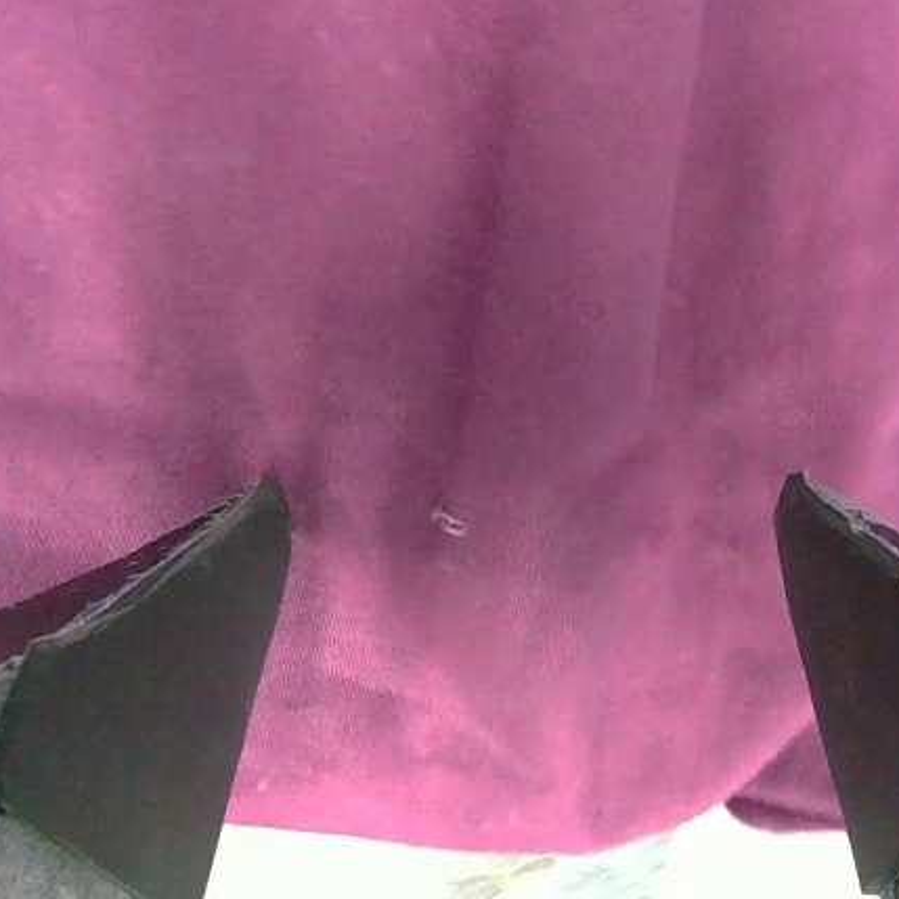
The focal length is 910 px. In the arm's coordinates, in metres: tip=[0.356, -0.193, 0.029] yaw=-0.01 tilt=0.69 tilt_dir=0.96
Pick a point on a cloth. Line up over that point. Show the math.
Cloth: pixel (453, 206)
Going straight down, the gripper lands at: (496, 470)
Gap right in the picture ≈ -0.005 m
Gap up in the picture ≈ 0.047 m
Picture right, in the arm's axes = (cos(yaw), sin(yaw)) = (cos(-0.01), sin(-0.01)) = (1.000, -0.010)
Picture up, in the arm's axes = (-sin(yaw), cos(yaw)) = (0.010, 1.000)
Move = gap right * picture right + gap up * picture up = -0.005 * (1.000, -0.010) + 0.047 * (0.010, 1.000) = (-0.005, 0.047) m
Goal = tip + move = (0.356, -0.193) + (-0.005, 0.047) = (0.351, -0.146) m
Distance to move = sqrt((-0.005)^2 + 0.047^2) = 0.047 m
Lined up before moving (within 0.02 m)? 0.047 >= 0.02, so no
